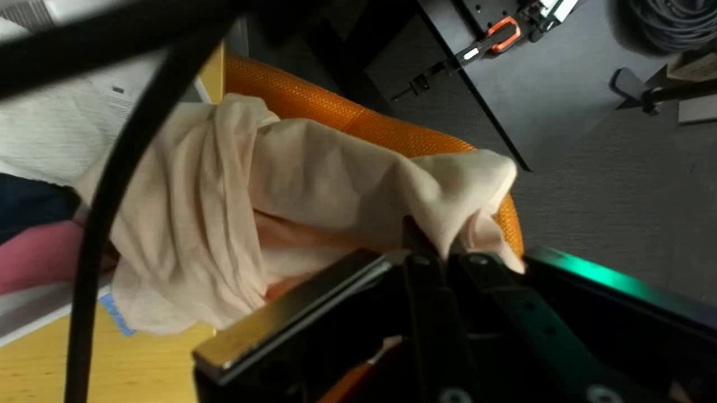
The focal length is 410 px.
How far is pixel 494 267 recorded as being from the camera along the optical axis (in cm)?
12.4

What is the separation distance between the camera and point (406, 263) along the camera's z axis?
12.5 centimetres

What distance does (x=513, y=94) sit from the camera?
0.546 metres

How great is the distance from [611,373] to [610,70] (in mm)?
623

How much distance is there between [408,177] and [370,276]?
6.0 cm

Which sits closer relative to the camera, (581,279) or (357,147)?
(581,279)

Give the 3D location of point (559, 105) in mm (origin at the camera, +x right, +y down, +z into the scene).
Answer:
(271, -134, 561)

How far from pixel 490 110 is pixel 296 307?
1.650 ft

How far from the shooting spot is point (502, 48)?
20.33 inches

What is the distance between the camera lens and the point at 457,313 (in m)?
0.095

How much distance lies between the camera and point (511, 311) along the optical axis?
0.095m

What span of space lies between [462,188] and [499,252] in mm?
28

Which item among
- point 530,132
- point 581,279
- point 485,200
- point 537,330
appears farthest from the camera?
point 530,132

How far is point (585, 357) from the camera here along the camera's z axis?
7.8cm

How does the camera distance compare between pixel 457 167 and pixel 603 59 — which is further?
pixel 603 59

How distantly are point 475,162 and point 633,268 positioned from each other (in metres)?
1.715

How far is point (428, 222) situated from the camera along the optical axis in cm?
15.0

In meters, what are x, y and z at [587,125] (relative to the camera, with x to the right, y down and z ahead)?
(0.316, -0.109, 0.574)

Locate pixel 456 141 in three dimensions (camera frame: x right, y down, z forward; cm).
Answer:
(12.5, -8.1, 53.7)

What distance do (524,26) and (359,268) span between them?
0.519 metres

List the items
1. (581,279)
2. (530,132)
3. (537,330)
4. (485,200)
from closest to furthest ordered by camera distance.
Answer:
(537,330) < (581,279) < (485,200) < (530,132)

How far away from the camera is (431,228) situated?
0.149 metres

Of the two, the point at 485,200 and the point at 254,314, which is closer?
the point at 254,314
